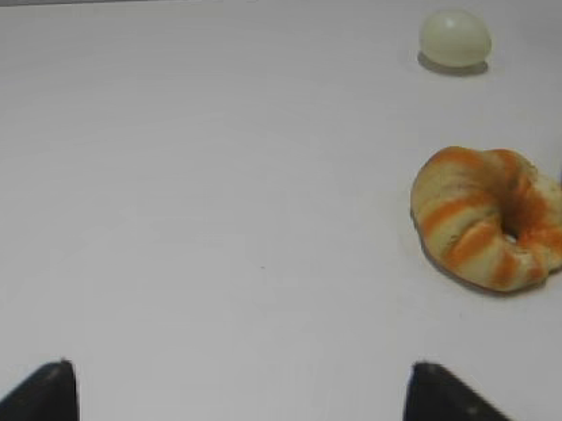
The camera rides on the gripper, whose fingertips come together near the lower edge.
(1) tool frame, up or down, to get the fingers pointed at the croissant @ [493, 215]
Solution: Down.
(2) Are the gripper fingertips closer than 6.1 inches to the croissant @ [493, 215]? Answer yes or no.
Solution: No.
